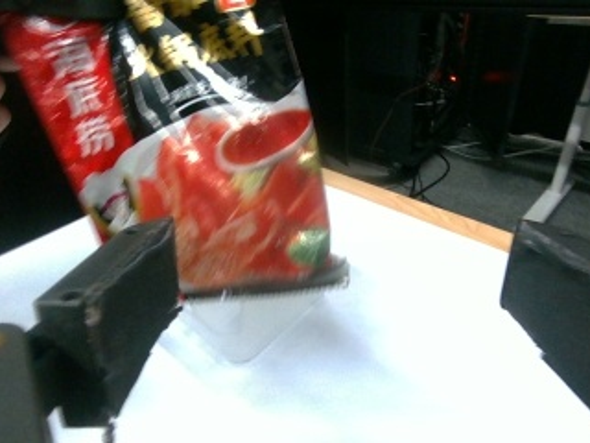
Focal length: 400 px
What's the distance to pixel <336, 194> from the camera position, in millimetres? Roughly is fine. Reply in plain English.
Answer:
Around 586 millimeters.
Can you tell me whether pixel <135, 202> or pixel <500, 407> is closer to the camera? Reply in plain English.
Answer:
The closer one is pixel <135, 202>.
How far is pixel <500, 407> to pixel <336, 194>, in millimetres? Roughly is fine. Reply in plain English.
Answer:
The distance is about 347 millimeters.
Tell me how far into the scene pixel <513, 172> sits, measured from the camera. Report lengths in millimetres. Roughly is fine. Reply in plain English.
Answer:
Estimated at 1812 millimeters.
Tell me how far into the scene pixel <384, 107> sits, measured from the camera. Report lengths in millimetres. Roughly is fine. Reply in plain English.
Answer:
1662 millimeters or so.
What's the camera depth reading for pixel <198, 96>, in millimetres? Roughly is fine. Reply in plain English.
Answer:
It's 196 millimeters away.
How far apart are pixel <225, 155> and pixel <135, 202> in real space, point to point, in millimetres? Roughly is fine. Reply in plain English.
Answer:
It comes to 59 millimeters.
